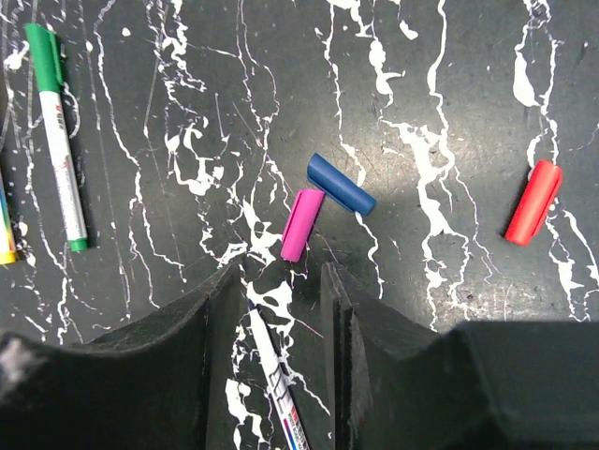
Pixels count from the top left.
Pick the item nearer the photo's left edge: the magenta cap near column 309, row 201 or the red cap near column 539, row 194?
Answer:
the magenta cap
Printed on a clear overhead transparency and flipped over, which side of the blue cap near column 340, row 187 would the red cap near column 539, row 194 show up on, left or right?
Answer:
left
